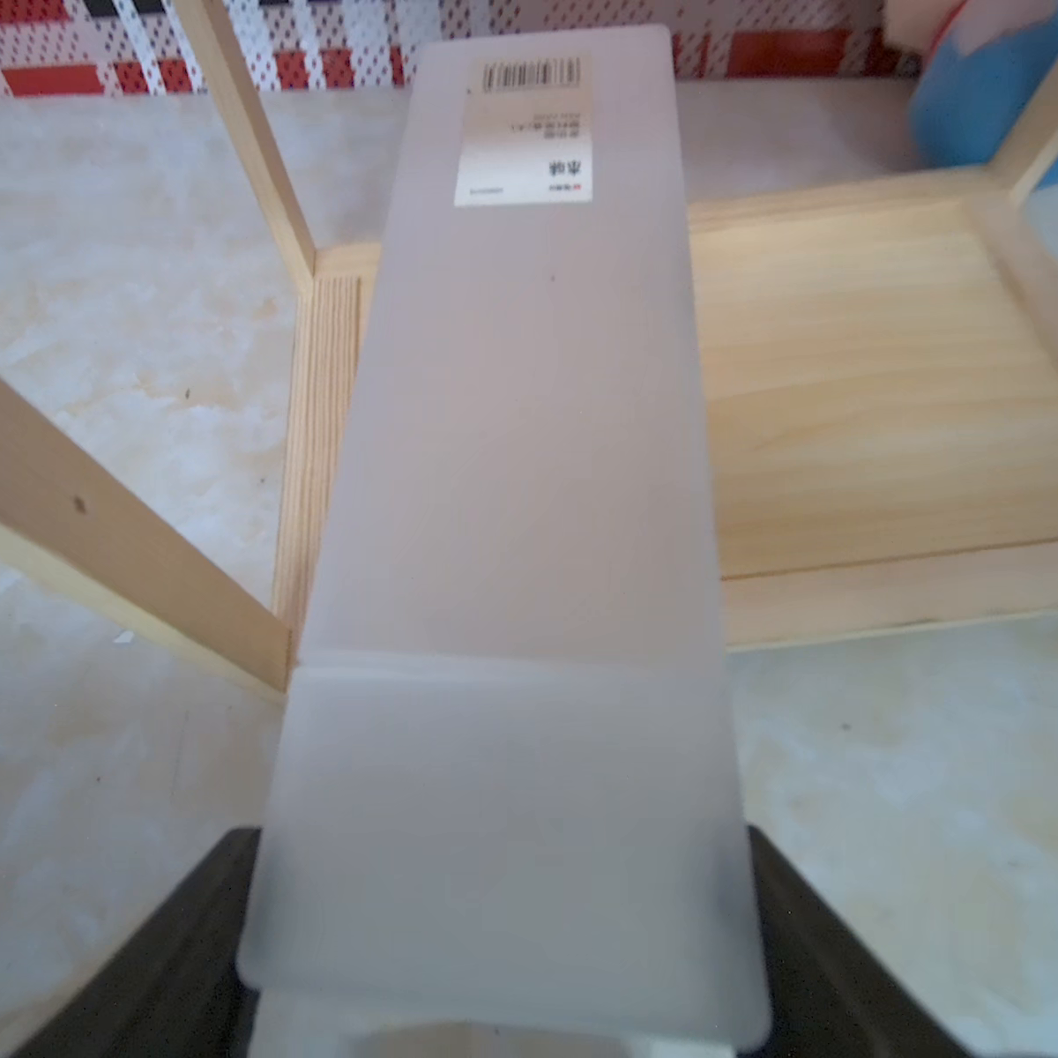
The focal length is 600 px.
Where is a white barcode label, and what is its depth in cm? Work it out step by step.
Position in the image: (528, 97)
Edges: (463, 133), (591, 128)
Apparent span = √((591 - 463)² + (133 - 128)²) = 128 px
True span ≈ 3.3 cm
Depth = focal length × true span / apparent span = 600 × 3.3 / 128 = 15.5 cm
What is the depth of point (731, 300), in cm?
23.8
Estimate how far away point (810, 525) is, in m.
0.20
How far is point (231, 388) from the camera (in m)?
0.26
